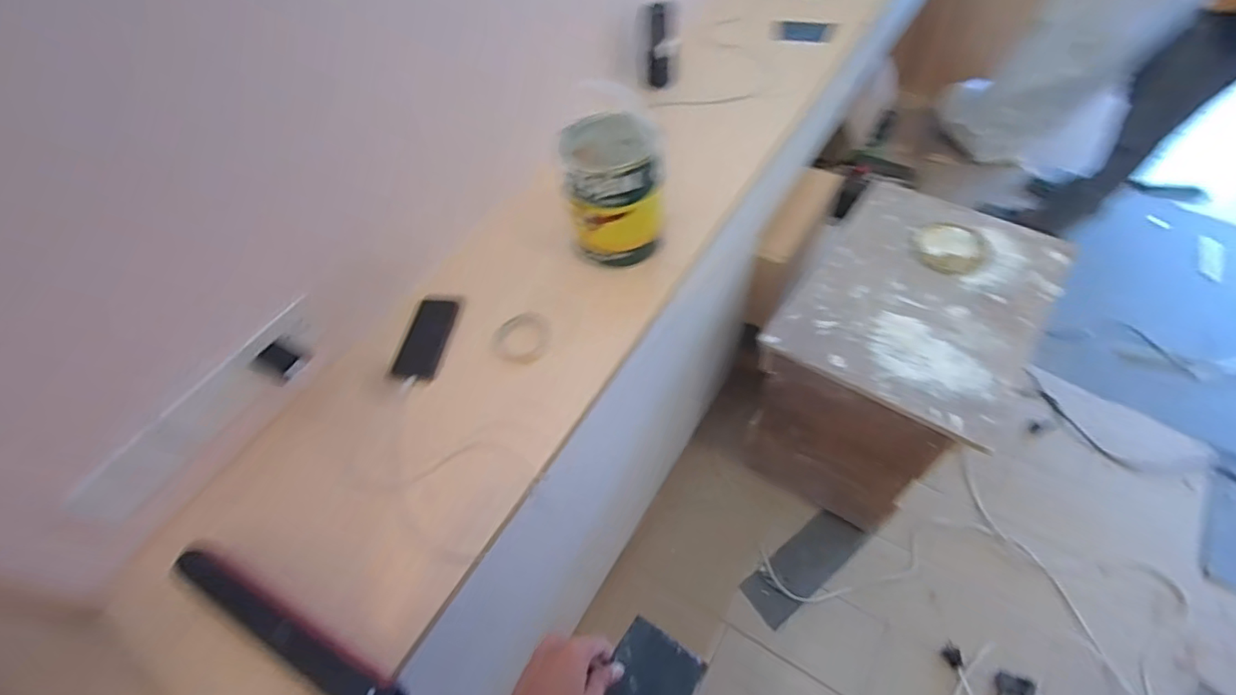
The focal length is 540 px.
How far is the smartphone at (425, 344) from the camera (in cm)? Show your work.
Edges: (443, 297), (409, 379)
Real size across the line of sight: about 15.0 cm
Size in the image = sqrt((443 - 409)^2 + (379 - 297)^2) = 89 px
Depth = focal length * real size / size in the image = 540 * 15.0 / 89 = 91.0 cm
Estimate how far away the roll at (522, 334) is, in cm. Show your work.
Edges: (492, 338), (550, 338)
Real size across the line of sight: about 9.4 cm
Size in the image = 550 - 492 = 58 px
Depth = focal length * real size / size in the image = 540 * 9.4 / 58 = 87.5 cm
